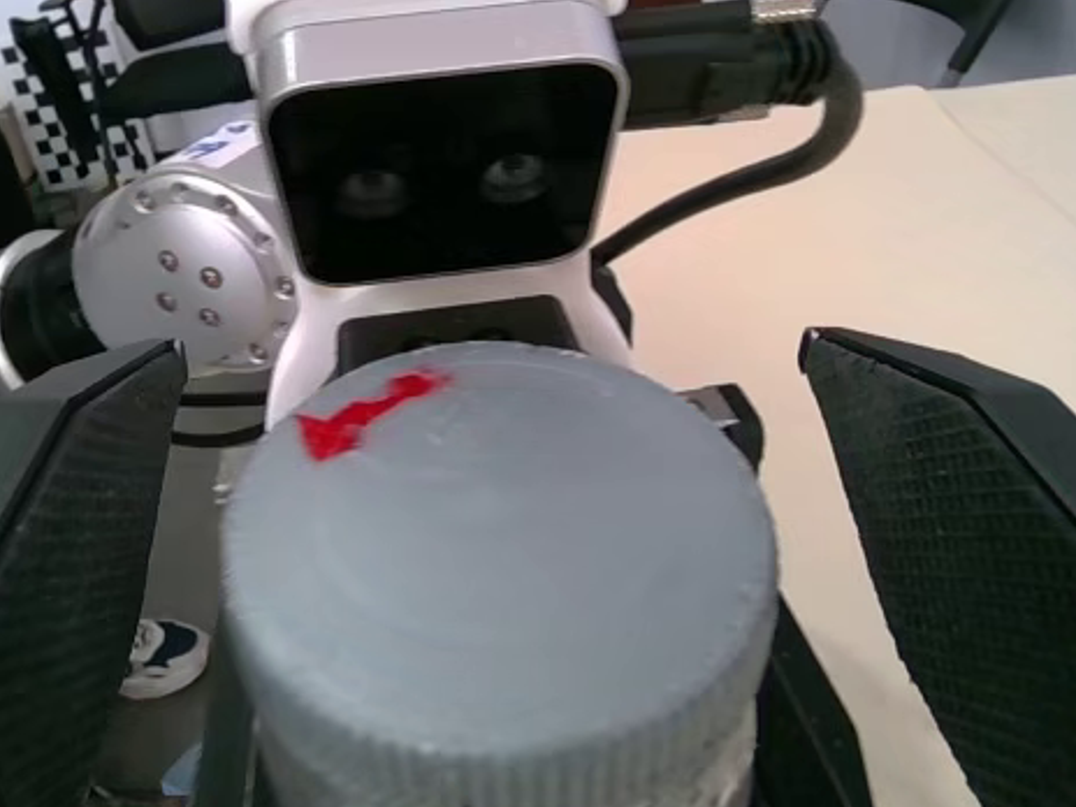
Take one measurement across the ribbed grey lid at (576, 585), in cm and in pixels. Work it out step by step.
Actual size: about 3.9 cm
Edges: (226, 585), (775, 585)
Apparent size = 775 - 226 = 549 px
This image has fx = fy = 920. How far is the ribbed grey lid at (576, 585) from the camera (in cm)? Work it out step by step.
Depth = focal length * actual size / apparent size = 920 * 3.9 / 549 = 6.5 cm
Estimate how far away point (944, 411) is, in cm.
7.6
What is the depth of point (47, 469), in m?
0.068
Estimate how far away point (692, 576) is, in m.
0.062
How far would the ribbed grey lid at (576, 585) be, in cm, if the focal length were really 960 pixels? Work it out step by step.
Depth = focal length * actual size / apparent size = 960 * 3.9 / 549 = 6.8 cm
